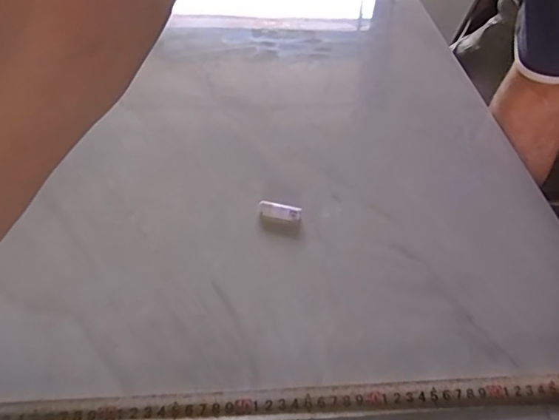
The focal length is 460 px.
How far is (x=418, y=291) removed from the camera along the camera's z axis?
0.427m

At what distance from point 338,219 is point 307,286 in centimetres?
8.7

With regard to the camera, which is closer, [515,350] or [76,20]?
[76,20]

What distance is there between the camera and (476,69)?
1.098 m

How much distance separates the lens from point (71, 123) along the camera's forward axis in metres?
0.291

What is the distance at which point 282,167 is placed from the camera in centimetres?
53.6

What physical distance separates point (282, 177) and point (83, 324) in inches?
10.07

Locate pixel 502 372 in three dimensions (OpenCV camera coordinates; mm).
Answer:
(180, 131, 372)

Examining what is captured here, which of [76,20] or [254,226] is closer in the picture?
[76,20]

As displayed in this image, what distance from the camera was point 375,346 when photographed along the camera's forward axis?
0.386 metres

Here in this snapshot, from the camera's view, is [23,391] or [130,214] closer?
[23,391]

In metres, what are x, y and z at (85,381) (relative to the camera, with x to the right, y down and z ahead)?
(-0.147, 0.131, 0.349)

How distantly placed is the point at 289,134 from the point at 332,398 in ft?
1.125

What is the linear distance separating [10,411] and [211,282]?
177mm

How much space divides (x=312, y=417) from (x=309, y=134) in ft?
1.170

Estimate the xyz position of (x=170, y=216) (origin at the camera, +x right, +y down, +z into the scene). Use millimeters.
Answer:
(-110, 6, 466)

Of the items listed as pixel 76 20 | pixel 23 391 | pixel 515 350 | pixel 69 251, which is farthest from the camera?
pixel 69 251

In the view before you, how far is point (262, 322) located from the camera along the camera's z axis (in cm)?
39.5

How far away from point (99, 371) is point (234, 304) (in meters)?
0.119

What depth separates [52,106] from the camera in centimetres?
27.3

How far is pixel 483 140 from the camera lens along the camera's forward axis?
0.608 meters

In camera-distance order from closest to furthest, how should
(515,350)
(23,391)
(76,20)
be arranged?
(76,20), (23,391), (515,350)

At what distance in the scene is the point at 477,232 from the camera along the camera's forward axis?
18.80 inches
